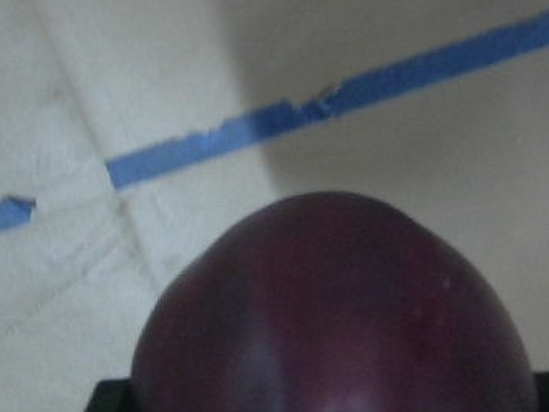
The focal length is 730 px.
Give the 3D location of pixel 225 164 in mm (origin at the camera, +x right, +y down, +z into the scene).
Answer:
(-15, -12, 218)

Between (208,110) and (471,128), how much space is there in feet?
0.254

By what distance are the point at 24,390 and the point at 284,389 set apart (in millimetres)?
168

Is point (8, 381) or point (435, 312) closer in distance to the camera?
point (435, 312)

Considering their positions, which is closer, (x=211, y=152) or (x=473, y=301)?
(x=473, y=301)

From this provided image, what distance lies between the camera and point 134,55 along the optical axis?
20.3 centimetres

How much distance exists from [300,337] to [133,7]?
0.120 m

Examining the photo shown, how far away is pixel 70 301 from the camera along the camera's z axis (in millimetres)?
238

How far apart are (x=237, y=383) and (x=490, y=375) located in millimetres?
41

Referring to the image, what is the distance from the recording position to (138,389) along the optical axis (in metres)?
0.137

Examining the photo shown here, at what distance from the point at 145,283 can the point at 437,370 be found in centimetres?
13.7

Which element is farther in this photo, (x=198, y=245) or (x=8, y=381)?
(x=8, y=381)

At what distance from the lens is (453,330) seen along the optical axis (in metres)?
0.121

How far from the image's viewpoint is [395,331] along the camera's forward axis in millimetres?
116

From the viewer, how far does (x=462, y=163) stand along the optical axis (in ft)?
0.712

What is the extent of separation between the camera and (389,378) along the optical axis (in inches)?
4.42

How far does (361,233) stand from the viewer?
0.425 ft

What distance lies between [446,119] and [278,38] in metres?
0.055

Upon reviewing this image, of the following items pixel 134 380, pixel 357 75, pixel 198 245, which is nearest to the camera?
pixel 134 380

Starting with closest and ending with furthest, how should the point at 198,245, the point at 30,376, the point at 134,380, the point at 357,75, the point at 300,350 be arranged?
1. the point at 300,350
2. the point at 134,380
3. the point at 357,75
4. the point at 198,245
5. the point at 30,376

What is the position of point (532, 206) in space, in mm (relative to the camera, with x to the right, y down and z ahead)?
(79, 0, 223)

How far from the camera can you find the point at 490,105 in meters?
0.209

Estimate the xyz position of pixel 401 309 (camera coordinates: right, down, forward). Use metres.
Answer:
(0.020, 0.017, 0.119)
